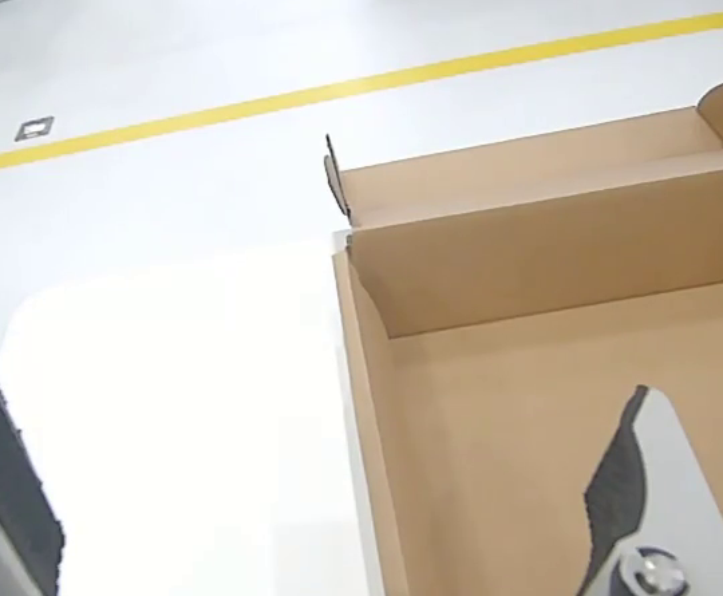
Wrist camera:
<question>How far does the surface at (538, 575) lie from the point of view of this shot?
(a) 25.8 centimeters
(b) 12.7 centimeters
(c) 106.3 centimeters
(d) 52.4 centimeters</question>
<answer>(a)</answer>
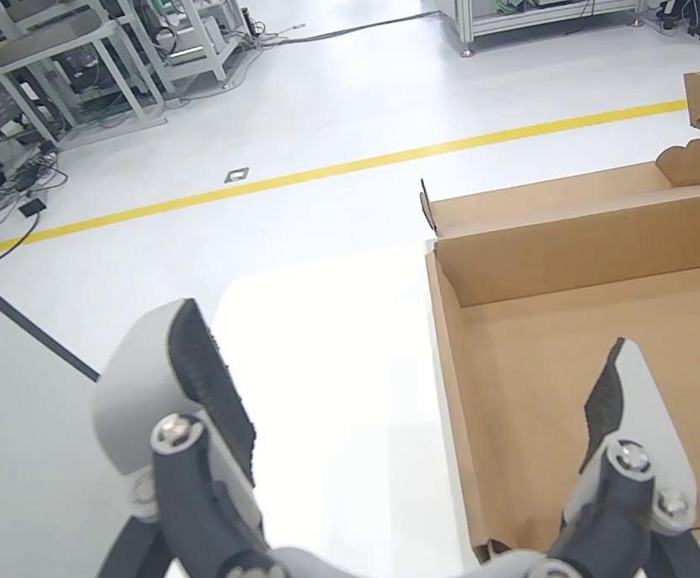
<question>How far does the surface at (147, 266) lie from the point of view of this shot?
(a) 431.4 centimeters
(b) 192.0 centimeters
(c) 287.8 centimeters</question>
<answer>(b)</answer>
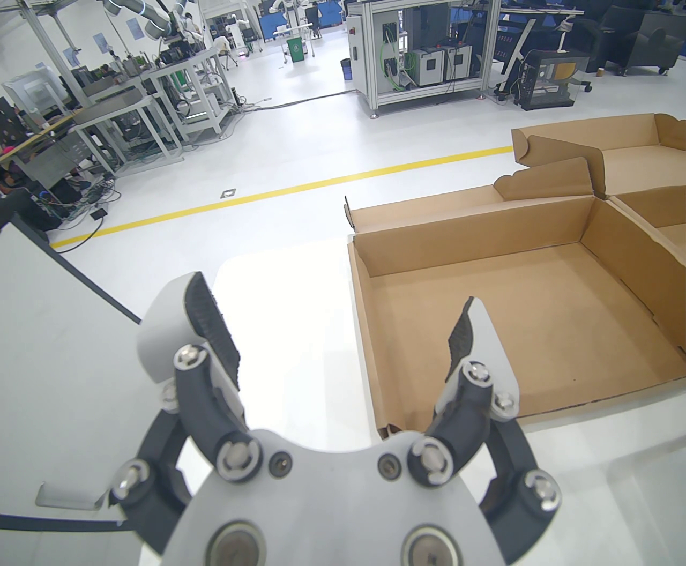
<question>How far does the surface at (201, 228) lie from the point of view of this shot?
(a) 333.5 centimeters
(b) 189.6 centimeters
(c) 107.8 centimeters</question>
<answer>(b)</answer>
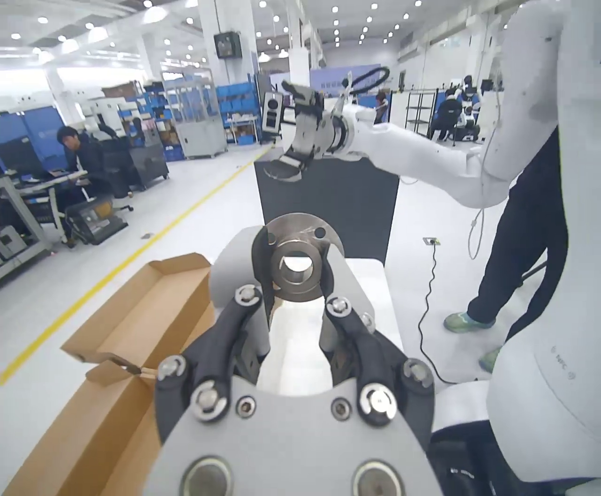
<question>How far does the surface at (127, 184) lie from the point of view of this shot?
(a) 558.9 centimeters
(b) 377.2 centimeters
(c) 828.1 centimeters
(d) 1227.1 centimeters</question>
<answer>(b)</answer>
